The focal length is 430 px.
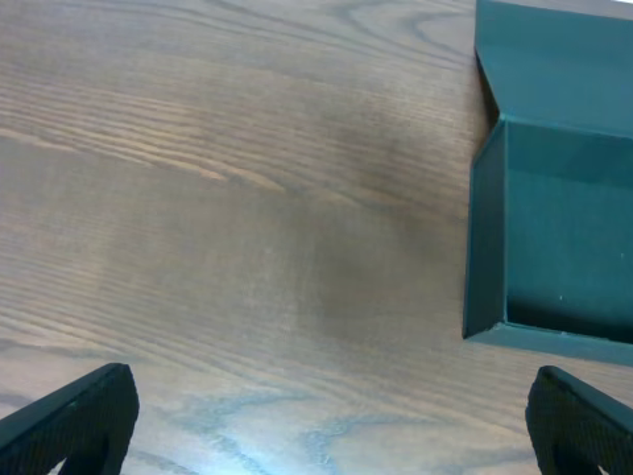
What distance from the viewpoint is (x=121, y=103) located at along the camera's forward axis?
1.520 feet

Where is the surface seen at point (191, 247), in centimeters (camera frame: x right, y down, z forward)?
(-11.6, 0.9, 40.5)

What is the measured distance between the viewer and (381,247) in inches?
15.94

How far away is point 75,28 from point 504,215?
1.680 ft

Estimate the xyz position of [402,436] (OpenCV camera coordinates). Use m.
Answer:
(0.071, 0.162, 0.347)

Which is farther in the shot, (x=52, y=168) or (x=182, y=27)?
(x=182, y=27)

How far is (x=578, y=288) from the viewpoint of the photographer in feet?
1.279

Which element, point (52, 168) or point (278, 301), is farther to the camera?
point (52, 168)

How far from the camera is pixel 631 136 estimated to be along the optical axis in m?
0.362

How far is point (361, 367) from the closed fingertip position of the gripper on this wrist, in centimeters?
28.4

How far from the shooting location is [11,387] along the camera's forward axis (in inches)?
14.20

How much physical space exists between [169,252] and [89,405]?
1.104 ft

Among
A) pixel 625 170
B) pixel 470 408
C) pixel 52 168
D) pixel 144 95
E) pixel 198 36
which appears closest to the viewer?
pixel 470 408

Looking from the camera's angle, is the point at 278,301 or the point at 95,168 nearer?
the point at 278,301

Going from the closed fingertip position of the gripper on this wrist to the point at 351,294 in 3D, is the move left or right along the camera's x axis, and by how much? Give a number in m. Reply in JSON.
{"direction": "right", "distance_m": 0.030}

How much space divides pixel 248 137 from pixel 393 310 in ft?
0.751

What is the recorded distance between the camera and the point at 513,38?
499 millimetres

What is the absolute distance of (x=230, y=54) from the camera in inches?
19.22

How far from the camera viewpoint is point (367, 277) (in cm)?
39.5

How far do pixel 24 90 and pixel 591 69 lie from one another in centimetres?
62.7

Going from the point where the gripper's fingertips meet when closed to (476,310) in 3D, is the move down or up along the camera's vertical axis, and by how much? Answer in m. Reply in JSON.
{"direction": "down", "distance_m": 0.028}

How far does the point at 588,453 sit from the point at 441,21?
53.7 centimetres

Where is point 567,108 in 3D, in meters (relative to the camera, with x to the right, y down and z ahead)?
(0.233, -0.119, 0.388)

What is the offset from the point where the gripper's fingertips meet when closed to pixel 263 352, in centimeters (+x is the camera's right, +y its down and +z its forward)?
(-4.8, 6.6, 27.5)

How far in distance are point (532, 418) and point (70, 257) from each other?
16.28 inches

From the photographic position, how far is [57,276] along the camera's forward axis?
39.5 centimetres

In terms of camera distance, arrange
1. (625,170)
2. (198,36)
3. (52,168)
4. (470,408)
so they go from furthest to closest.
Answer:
(198,36)
(52,168)
(625,170)
(470,408)
